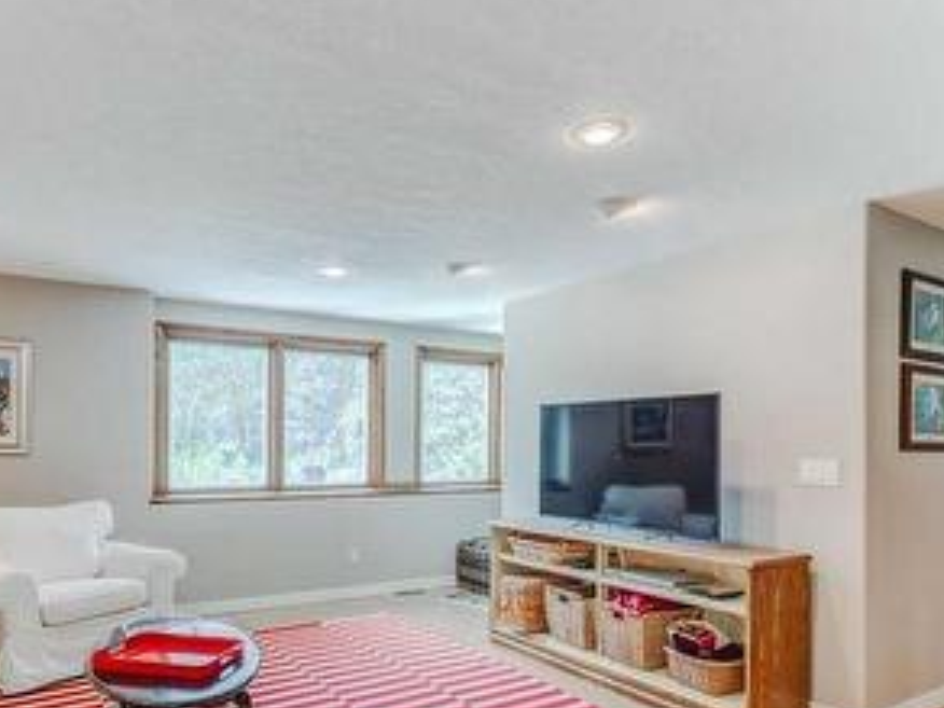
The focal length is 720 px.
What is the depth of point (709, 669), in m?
3.006
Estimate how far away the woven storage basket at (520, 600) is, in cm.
406.6
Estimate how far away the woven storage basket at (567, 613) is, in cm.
375.2
